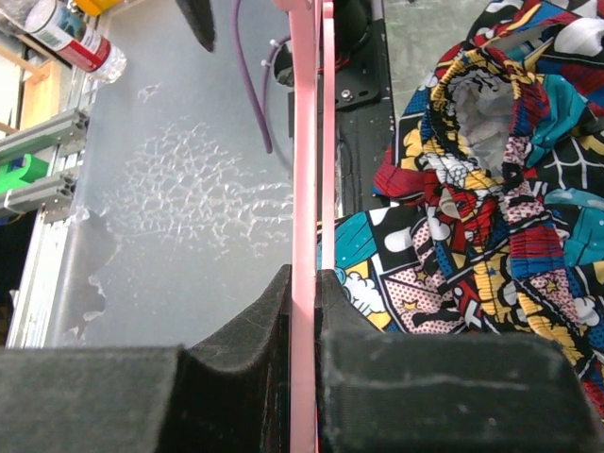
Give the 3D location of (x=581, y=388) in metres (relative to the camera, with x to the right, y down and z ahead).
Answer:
(0.021, 0.012, 0.030)

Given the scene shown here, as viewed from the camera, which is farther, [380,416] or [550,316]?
[550,316]

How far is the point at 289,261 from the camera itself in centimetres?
42.9

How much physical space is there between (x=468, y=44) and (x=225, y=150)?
305 millimetres

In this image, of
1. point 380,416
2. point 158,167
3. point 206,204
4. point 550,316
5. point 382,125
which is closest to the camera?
point 380,416

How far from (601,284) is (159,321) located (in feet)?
1.434

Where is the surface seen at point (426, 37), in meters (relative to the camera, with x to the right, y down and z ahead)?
(0.138, -0.211, 0.445)

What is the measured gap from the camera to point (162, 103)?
24.30 inches

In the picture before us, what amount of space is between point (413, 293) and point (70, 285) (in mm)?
476

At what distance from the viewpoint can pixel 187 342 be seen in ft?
1.502

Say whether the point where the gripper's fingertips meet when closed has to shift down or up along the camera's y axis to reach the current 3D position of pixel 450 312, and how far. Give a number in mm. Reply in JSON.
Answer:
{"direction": "down", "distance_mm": 50}

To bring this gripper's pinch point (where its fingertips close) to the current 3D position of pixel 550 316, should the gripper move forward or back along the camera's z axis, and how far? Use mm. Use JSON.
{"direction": "forward", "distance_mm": 104}

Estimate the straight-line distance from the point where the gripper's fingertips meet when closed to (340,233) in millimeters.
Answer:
248

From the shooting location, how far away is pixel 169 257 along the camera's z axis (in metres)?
0.511

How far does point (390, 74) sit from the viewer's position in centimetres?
45.3

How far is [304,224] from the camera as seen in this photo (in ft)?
0.395

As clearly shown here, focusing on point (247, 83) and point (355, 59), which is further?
point (247, 83)

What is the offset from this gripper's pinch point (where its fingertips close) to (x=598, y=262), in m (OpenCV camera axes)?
(0.194, 0.006, 0.110)

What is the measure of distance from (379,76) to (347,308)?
1.326 feet

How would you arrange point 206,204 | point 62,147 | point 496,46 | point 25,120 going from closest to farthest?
point 496,46
point 206,204
point 62,147
point 25,120

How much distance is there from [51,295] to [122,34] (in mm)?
461

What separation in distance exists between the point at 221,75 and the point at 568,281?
0.495 meters

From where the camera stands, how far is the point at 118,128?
650 mm

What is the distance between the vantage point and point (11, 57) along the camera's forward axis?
2512mm

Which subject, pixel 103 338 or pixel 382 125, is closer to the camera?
pixel 382 125

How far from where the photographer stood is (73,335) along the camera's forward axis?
54.8 centimetres

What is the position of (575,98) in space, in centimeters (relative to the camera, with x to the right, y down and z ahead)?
(20.7, -9.7, 29.4)
